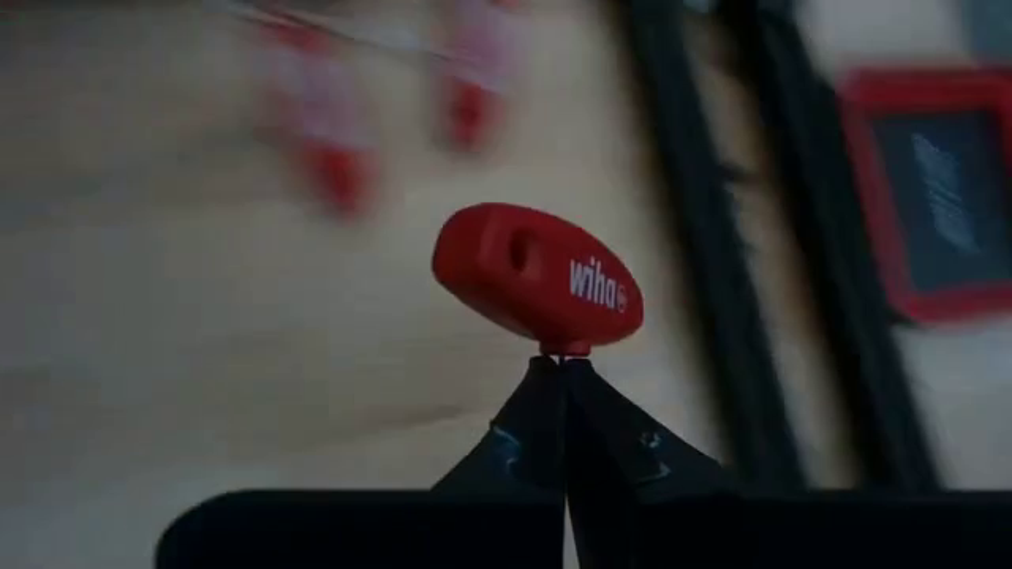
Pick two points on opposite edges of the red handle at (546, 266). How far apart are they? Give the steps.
Actual size: about 2.7 cm
Opposite edges: (509, 329), (572, 225)
Size in pixels = sqrt((572 - 509)^2 + (329 - 225)^2) = 122 px
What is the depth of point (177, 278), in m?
0.17
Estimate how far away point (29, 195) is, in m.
0.16
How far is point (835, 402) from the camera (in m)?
0.19
